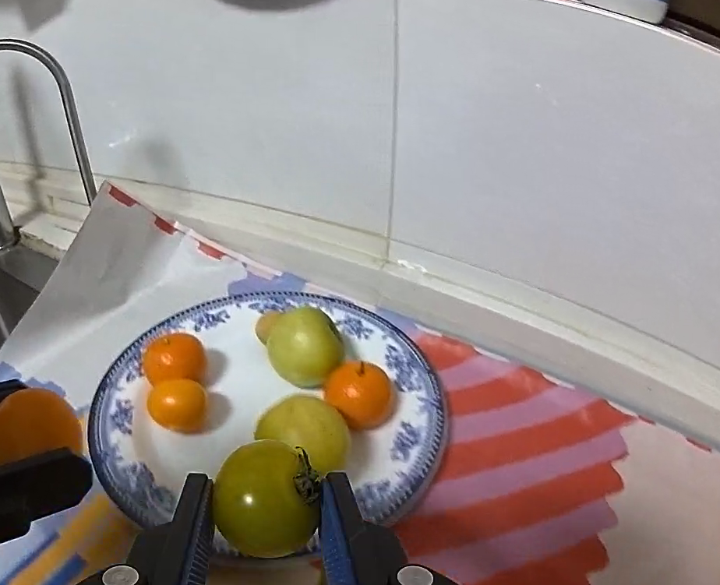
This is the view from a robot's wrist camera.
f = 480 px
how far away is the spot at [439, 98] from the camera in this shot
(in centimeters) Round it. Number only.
28
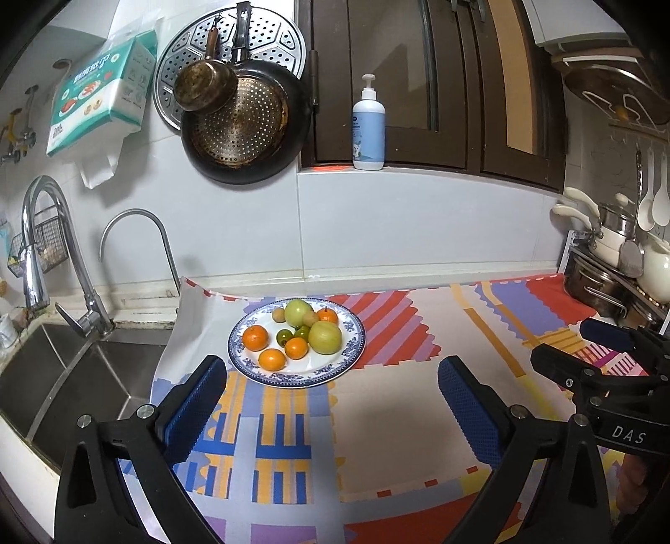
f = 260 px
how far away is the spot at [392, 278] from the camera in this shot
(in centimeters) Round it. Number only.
51
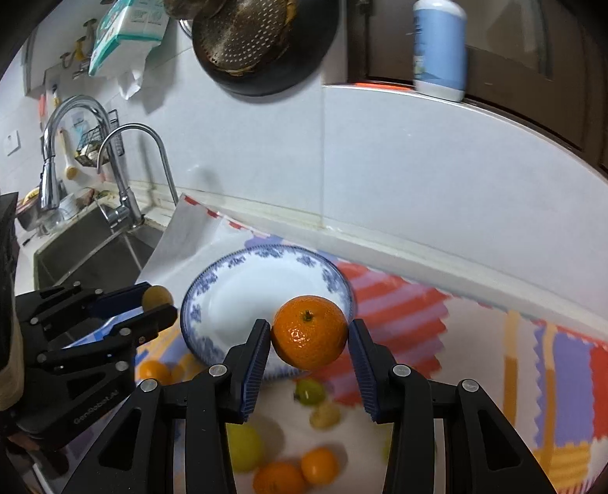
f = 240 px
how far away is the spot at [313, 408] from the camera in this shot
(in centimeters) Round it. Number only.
19
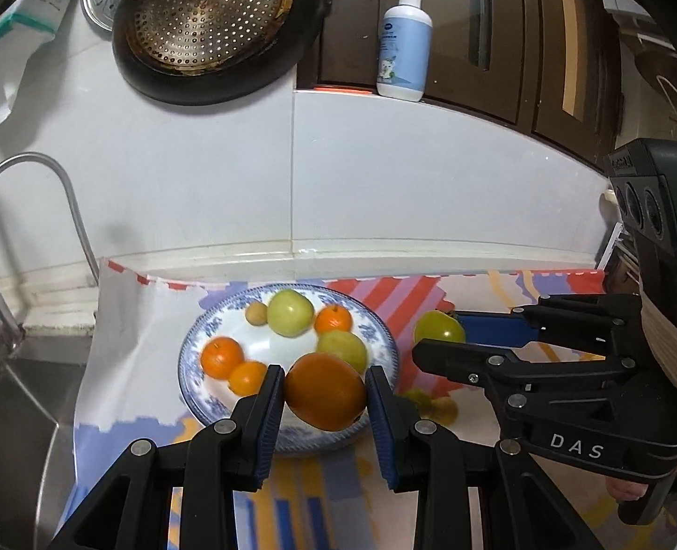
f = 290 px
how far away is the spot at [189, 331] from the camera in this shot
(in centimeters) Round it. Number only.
27
